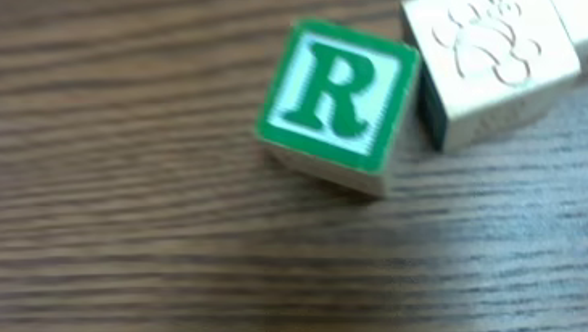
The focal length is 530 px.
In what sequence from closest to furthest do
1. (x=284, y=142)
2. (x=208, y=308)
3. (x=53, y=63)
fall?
(x=284, y=142), (x=208, y=308), (x=53, y=63)

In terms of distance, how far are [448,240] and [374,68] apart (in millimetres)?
50

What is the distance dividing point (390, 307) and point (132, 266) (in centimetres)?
7.1

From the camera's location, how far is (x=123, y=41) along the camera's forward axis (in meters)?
0.165

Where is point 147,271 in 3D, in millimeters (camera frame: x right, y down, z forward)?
(-39, 29, 148)

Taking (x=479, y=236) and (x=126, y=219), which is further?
(x=126, y=219)

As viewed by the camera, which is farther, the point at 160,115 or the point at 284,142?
the point at 160,115

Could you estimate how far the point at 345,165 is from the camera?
10.9 centimetres

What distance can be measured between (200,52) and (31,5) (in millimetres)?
58

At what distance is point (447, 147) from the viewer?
0.426 ft

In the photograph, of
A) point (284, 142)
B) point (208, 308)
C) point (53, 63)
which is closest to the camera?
point (284, 142)

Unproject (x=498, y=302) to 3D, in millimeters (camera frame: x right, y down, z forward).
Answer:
(51, 34, 125)

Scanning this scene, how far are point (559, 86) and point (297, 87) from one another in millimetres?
58

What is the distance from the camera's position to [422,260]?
5.18 inches

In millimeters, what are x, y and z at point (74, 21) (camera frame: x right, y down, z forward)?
(-65, -43, 170)

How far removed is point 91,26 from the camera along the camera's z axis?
0.552ft

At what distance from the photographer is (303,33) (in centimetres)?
11.8

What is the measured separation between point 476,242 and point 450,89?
0.044 metres

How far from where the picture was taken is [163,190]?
0.152 m

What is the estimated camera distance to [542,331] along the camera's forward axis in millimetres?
121

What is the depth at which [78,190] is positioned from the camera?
0.158 metres

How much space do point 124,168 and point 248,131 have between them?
0.037 metres

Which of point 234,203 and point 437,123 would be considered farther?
point 234,203
